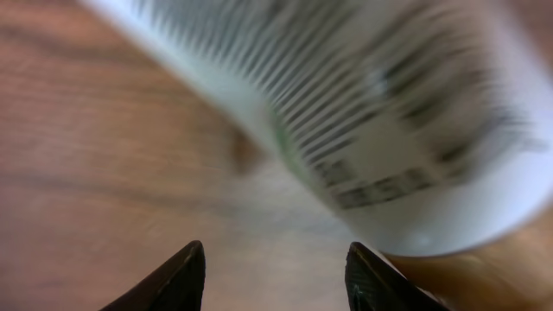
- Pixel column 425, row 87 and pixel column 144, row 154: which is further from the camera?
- pixel column 144, row 154
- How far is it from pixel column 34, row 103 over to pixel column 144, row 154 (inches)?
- 1.9 inches
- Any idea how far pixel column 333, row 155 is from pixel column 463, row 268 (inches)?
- 2.8 inches
